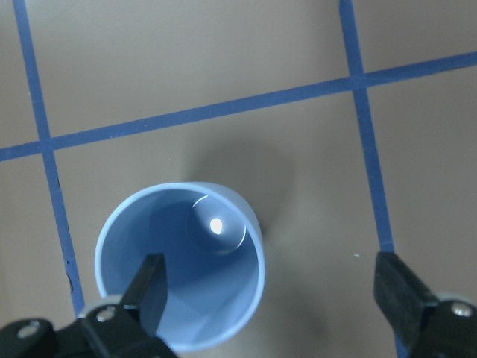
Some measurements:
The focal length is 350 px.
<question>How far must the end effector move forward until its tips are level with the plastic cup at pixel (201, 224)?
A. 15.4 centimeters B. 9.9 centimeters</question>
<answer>B</answer>
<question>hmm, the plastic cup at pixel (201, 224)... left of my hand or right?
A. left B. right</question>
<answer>A</answer>
